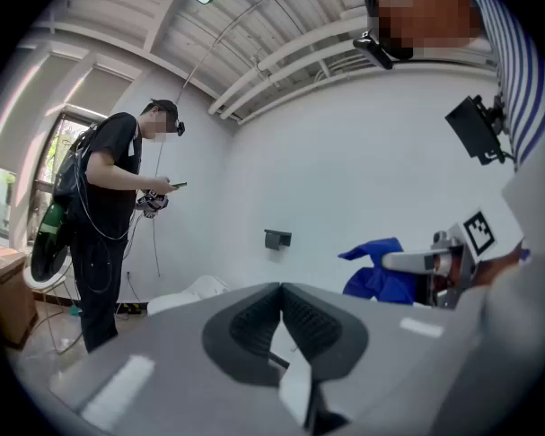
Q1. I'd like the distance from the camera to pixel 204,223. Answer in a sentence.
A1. It's 1.6 metres away.

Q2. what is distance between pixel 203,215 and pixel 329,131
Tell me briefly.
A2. Around 1.6 metres.

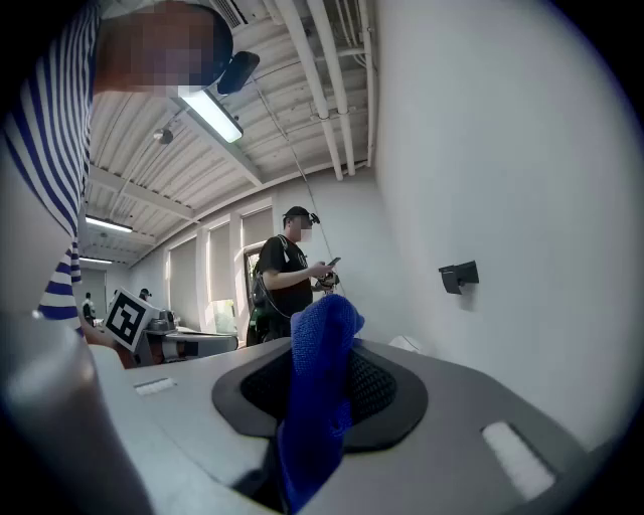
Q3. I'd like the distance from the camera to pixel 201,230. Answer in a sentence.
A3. It's 2.7 metres away.

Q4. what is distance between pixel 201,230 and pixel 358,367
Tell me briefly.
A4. Around 3.7 metres.

